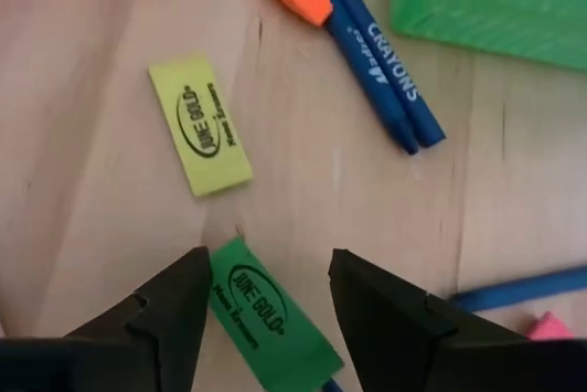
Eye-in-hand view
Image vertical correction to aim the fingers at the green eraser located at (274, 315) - Down
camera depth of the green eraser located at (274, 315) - 110 millimetres
